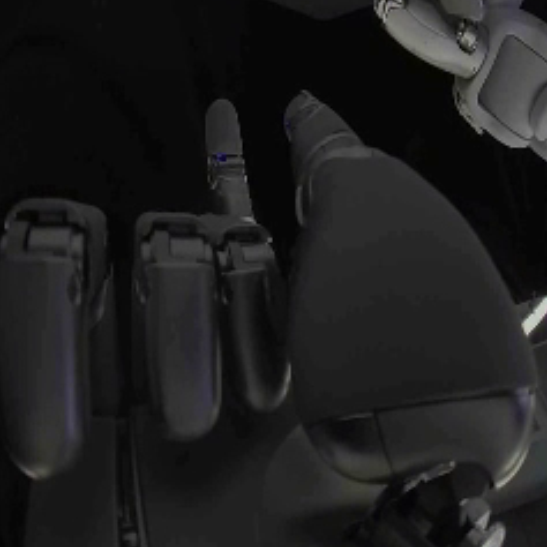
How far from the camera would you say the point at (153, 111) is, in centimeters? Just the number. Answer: 71.7
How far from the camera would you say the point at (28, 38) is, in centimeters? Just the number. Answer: 51.3
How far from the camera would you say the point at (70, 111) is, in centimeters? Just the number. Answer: 60.9
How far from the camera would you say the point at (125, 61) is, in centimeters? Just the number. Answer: 65.5
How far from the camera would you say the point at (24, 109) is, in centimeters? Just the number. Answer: 54.7
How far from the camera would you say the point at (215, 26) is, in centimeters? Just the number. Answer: 75.4
